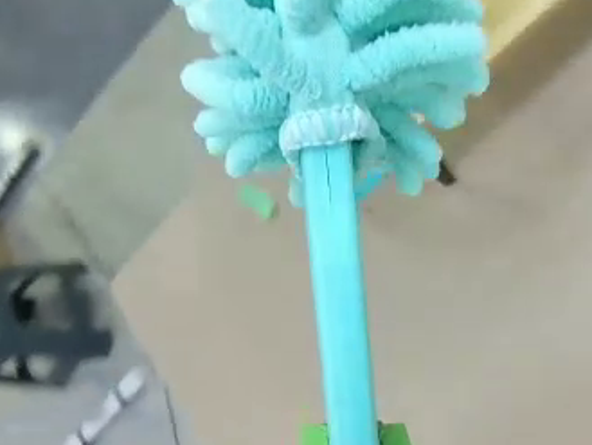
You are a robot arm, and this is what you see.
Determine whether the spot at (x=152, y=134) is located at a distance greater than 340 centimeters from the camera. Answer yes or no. No
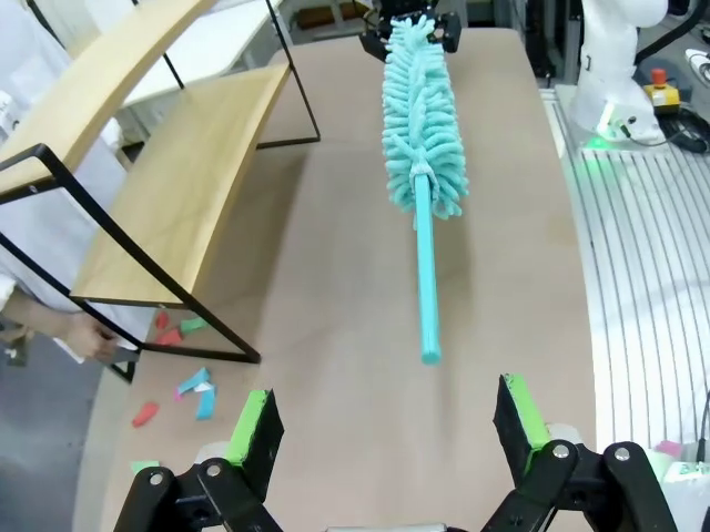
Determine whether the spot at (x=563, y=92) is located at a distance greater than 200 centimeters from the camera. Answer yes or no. No
